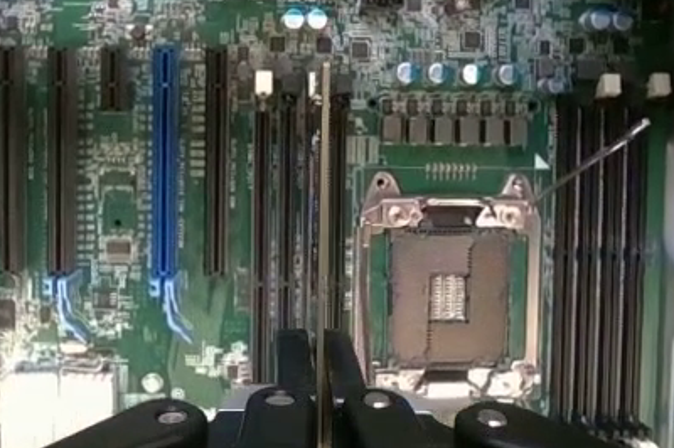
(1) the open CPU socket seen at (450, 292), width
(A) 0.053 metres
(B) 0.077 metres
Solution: (B)
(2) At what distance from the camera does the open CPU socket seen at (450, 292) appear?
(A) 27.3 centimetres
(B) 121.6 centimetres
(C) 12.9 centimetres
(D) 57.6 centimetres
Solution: (A)
